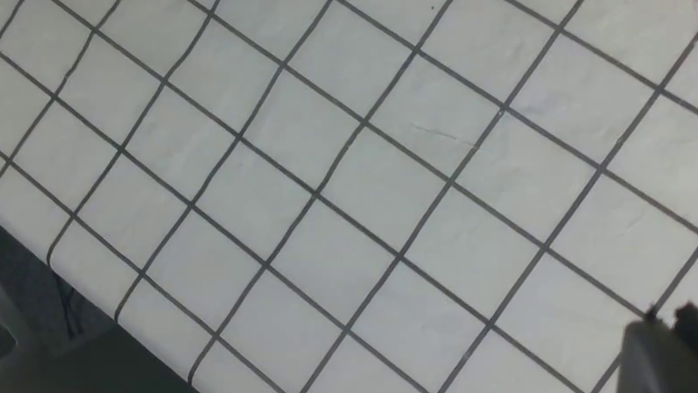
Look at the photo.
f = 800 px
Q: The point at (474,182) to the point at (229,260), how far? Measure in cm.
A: That's roughly 11.9 cm.
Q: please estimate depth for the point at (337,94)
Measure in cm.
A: The camera is 36.6 cm from the point at (337,94).
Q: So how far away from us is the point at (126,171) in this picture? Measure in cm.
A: 39.2 cm.
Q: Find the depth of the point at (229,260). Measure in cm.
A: 37.1 cm or so.
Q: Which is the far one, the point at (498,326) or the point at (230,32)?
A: The point at (230,32) sits farther back.
